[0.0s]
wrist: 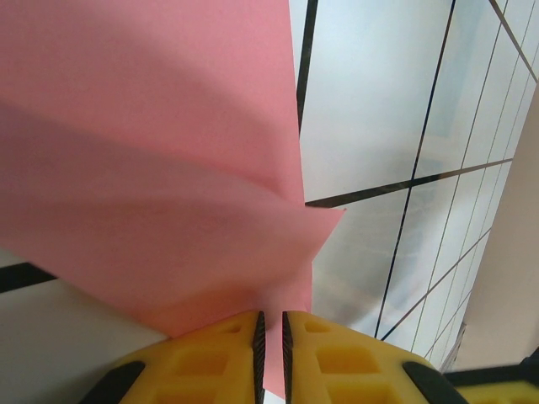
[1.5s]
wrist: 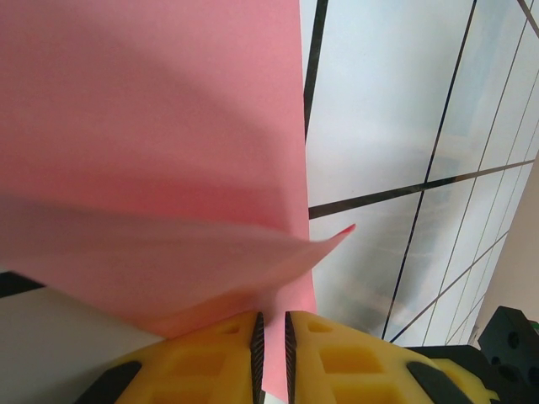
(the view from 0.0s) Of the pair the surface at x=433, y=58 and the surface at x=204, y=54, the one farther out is the surface at x=433, y=58.
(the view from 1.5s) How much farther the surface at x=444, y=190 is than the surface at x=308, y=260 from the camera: 0.085 metres.
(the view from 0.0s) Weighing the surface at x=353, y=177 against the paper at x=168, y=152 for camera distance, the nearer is the paper at x=168, y=152.
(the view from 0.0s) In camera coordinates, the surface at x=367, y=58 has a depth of 0.104 metres.
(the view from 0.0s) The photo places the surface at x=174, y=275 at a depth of 0.069 metres.
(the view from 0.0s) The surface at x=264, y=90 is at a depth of 0.075 metres.
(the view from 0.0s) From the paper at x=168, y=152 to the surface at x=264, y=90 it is 0.027 metres.
